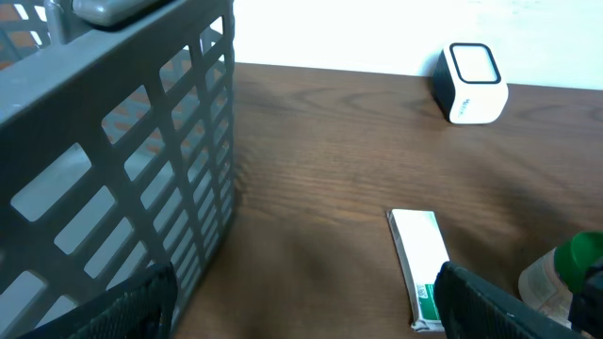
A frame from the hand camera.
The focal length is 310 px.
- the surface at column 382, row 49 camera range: 56.0 centimetres
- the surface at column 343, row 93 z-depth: 53.9 centimetres
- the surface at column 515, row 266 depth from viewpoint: 33.9 centimetres
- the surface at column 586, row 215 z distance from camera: 38.9 centimetres
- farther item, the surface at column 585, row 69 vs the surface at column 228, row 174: the surface at column 585, row 69
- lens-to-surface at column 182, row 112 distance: 17.4 centimetres
